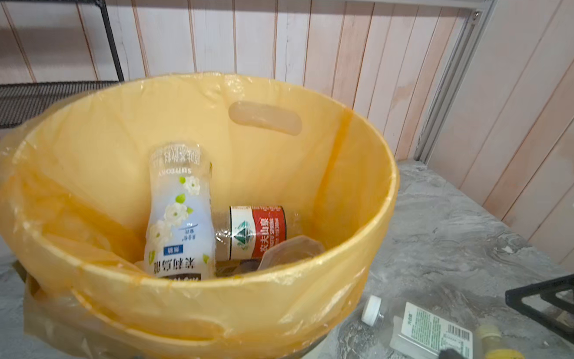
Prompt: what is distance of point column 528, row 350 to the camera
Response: Estimated at 42.1 cm.

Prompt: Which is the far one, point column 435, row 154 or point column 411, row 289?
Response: The farther one is point column 435, row 154.

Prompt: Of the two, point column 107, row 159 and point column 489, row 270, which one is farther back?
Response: Point column 489, row 270 is farther.

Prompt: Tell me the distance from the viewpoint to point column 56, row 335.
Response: The camera is 15.9 cm from point column 56, row 335.

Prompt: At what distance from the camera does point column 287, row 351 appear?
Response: 17.4 cm or so.

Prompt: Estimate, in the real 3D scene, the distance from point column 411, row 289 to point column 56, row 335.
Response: Best guess: 48.5 cm.

